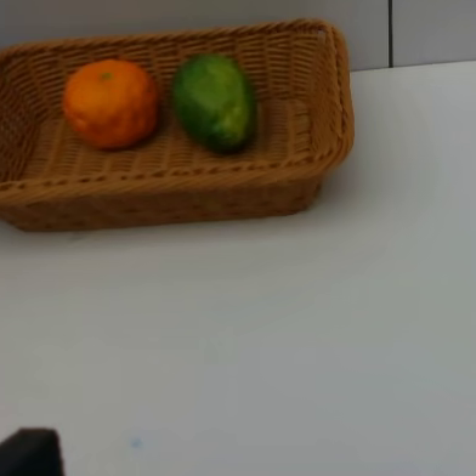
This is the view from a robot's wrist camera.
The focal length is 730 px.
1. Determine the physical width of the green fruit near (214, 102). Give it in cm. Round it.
6 cm
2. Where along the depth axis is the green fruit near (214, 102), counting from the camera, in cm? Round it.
56 cm
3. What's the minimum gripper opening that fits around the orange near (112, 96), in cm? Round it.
7 cm
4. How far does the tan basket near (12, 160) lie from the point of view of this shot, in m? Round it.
0.59 m
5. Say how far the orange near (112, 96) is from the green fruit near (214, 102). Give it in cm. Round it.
8 cm
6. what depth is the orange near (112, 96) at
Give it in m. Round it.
0.57 m
